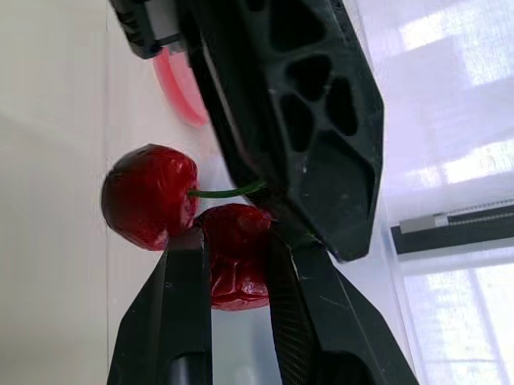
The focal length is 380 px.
<question>For my lab report, what is the width of the red pepper seen at 148,208? Tell me briefly.</question>
<answer>Edge to edge, the red pepper seen at 148,208 spans 2.7 cm.</answer>
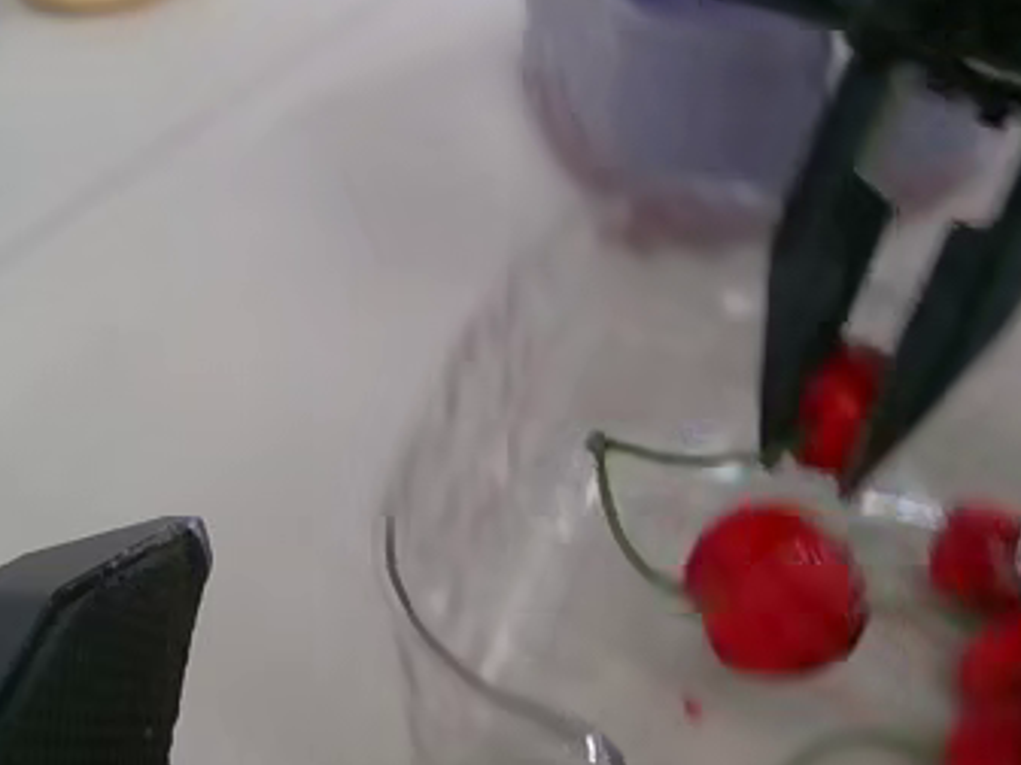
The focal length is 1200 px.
<question>For my lab report, what is the width of the cherry seen at 773,587? Tell me briefly.</question>
<answer>Edge to edge, the cherry seen at 773,587 spans 2.6 cm.</answer>
